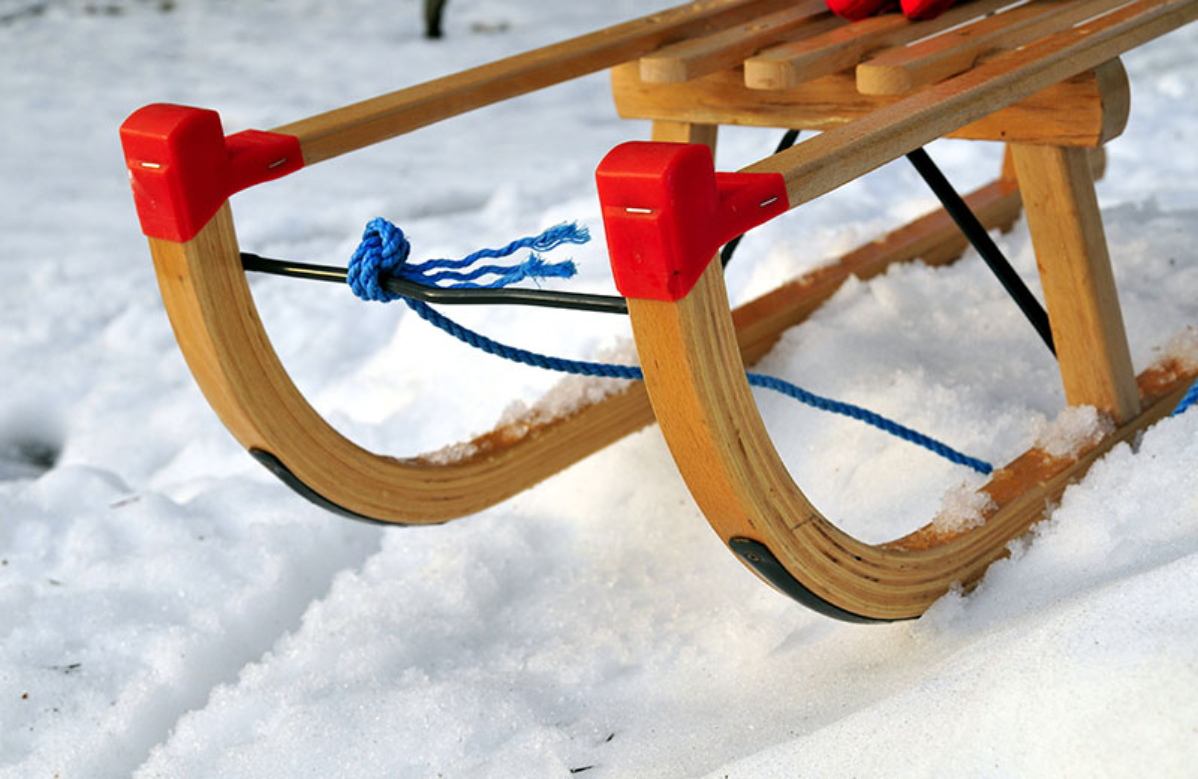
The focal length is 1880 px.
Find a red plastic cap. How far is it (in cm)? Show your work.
Pixel: (676, 214)
Edges: (607, 238), (780, 177)
Size in pixels = sqrt((780 - 607)^2 + (238 - 177)^2) = 183 px
True size: about 9.0 cm
Distance from the camera = focal length * true size / size in pixels = 1880 * 9.0 / 183 = 92.5 cm
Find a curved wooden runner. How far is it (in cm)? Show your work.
Pixel: (497, 456)
Edges: (216, 408), (1019, 210)
Size in pixels = sqrt((1019 - 216)^2 + (408 - 210)^2) = 827 px
True size: about 50.7 cm
Distance from the camera = focal length * true size / size in pixels = 1880 * 50.7 / 827 = 115.3 cm
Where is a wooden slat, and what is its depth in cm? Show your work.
Pixel: (845, 105)
Edges: (616, 96), (1128, 110)
Size in pixels = sqrt((1128 - 616)^2 + (110 - 96)^2) = 512 px
True size: about 33.2 cm
Distance from the camera = focal length * true size / size in pixels = 1880 * 33.2 / 512 = 121.9 cm
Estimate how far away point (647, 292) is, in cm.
93.1
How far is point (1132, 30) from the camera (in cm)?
113.3
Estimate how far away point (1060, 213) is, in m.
1.18
